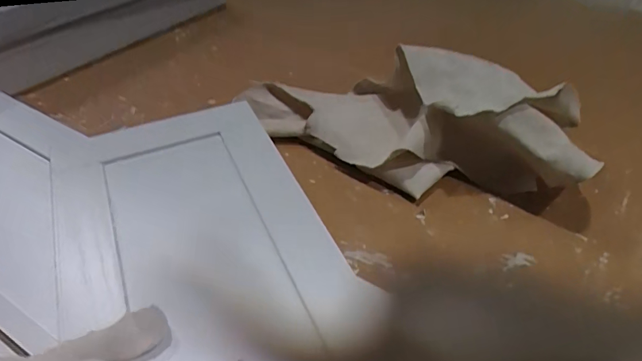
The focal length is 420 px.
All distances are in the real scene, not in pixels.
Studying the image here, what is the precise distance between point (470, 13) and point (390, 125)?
0.150m

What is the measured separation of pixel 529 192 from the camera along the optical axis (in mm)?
423

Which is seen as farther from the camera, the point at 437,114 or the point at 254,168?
the point at 437,114

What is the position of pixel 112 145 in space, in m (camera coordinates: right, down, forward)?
(-0.183, -0.031, 0.370)

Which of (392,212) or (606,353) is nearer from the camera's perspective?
(606,353)

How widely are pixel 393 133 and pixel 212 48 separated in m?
0.380

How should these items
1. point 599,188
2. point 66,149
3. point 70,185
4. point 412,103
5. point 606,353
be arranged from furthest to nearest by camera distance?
point 412,103 → point 599,188 → point 66,149 → point 70,185 → point 606,353

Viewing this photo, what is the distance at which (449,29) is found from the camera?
0.456m

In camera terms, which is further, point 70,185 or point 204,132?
point 204,132

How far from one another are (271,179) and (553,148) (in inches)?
9.96

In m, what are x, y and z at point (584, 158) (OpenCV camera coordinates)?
(0.231, -0.019, 0.367)

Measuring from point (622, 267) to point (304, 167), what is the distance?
0.306 metres

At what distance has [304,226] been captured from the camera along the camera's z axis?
30.5cm

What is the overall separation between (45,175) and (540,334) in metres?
0.417

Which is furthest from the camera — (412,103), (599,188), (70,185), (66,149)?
(412,103)

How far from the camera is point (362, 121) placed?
0.489m

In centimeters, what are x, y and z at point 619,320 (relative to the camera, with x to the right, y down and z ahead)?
(23.3, 10.9, 32.7)

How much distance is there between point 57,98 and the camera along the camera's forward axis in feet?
1.724

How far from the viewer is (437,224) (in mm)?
399

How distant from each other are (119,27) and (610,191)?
1.807ft

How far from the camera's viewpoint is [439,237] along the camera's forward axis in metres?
0.391

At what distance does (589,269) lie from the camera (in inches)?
14.31

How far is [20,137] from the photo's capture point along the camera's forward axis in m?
0.393
